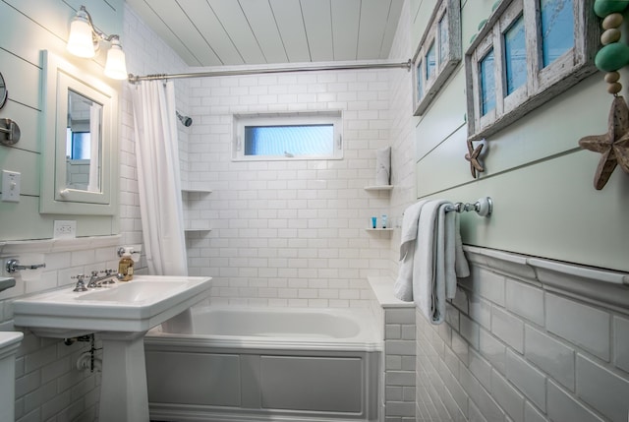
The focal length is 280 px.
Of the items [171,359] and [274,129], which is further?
[274,129]

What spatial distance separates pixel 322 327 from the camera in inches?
98.3

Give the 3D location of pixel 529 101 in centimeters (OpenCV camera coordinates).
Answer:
(46, -23, 60)

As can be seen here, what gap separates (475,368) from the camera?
934mm

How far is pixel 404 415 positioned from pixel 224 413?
1.14 meters

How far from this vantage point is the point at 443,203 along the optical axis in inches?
37.7

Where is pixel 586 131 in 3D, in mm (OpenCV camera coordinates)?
(478, -140, 498)

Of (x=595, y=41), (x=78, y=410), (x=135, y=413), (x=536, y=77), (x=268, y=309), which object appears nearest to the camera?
(x=595, y=41)

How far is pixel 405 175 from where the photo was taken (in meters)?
1.97

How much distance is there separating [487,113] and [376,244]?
1.87 metres

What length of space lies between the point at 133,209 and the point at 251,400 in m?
1.55

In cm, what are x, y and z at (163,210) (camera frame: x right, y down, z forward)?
(-105, -1, 198)

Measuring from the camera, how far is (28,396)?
133 cm

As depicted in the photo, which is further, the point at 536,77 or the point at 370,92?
the point at 370,92

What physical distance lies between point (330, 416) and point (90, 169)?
2129 mm

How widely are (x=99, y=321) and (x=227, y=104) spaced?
212 cm

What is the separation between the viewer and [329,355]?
72.0 inches

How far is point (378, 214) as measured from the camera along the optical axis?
8.48 feet

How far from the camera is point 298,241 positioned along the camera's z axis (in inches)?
103

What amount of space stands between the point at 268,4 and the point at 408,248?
6.20 feet

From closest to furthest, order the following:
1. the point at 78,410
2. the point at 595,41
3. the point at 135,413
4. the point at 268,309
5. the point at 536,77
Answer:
the point at 595,41, the point at 536,77, the point at 135,413, the point at 78,410, the point at 268,309

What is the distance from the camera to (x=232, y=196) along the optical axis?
269 cm

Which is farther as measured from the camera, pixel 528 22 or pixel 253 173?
pixel 253 173
